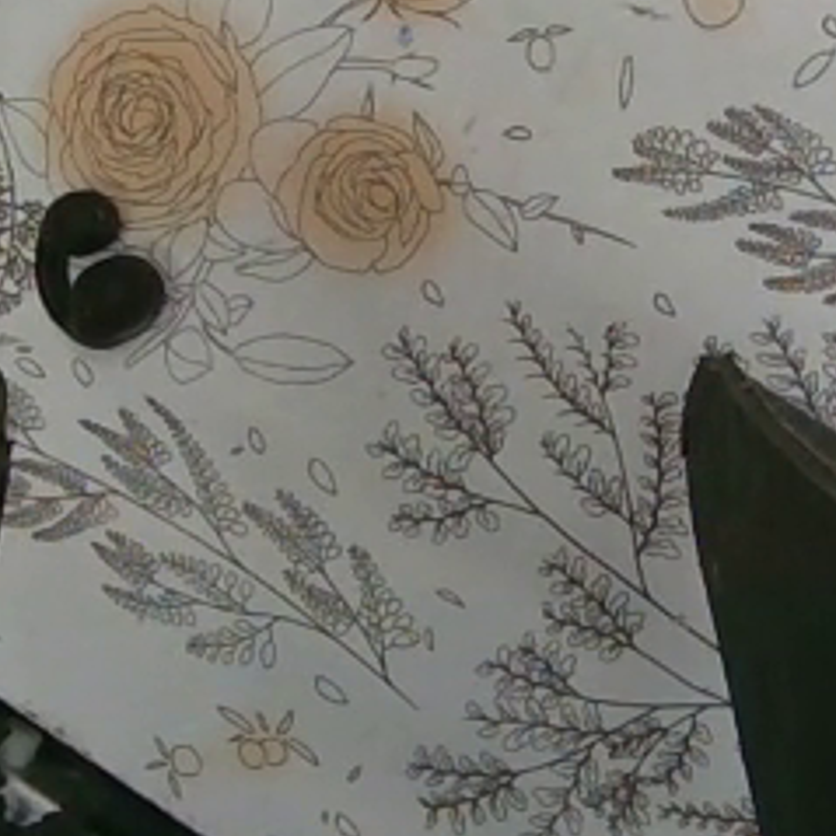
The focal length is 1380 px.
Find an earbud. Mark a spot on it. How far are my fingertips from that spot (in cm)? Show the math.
Where the fingertips would meet: pixel (345, 402), depth ≈ 14.9 cm
Earbud: pixel (103, 306), depth ≈ 23.2 cm
Ahead = object depth - fingertip depth = 23.2 - 14.9 = 8.3 cm
Right of the fingertips ≈ -4.2 cm
Down from the fingertips ≈ -0.5 cm
Distance = sqrt(ahead^2 + right^2 + down^2) = sqrt(8.3^2 + (-4.2)^2 + (-0.5)^2) = 9.3 cm
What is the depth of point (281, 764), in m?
0.238
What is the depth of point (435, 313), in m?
0.229
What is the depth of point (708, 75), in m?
0.217
